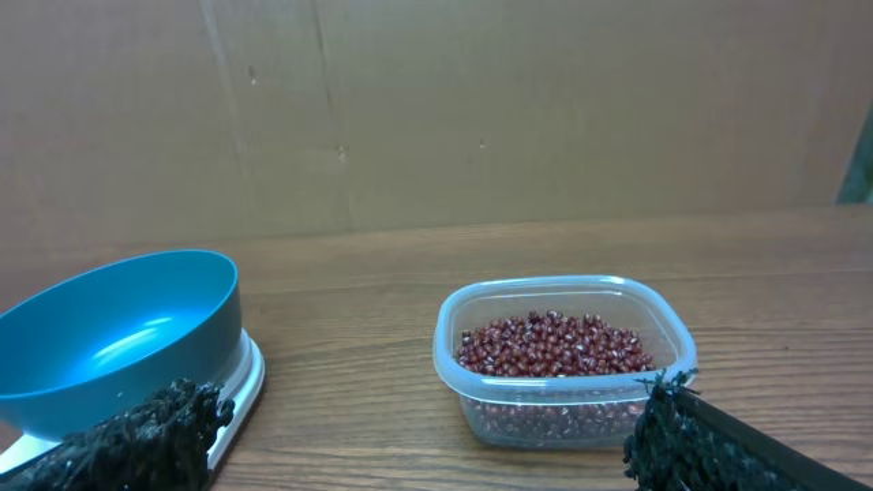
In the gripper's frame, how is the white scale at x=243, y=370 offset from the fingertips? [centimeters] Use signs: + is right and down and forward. (-14.8, 16.0, 19.7)
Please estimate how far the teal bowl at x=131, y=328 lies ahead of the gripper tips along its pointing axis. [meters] 0.237
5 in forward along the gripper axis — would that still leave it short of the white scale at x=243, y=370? yes
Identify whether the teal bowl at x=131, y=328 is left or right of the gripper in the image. left
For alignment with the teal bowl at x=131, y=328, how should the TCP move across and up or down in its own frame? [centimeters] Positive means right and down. (-25.9, 15.0)
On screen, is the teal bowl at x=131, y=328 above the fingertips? yes
